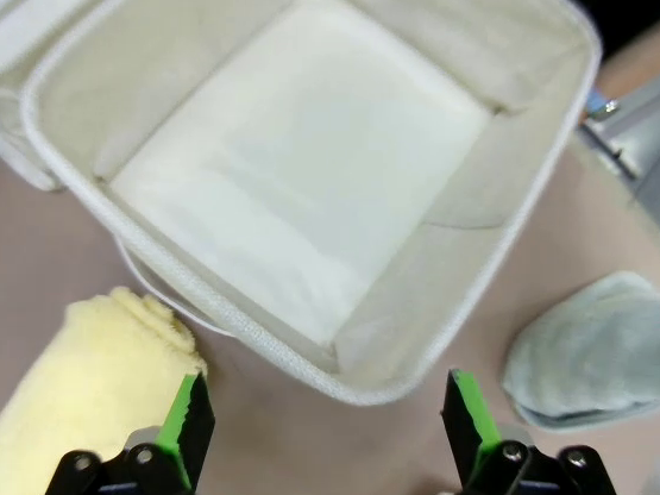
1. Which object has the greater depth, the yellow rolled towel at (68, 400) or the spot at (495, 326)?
The spot at (495, 326).
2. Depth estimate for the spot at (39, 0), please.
Roughly 29.0cm.
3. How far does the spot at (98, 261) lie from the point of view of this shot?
Roughly 26.7cm.
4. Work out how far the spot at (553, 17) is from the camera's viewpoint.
Roughly 23.9cm.
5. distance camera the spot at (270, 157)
Roughly 30.1cm.
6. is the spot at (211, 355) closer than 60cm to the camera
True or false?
True.
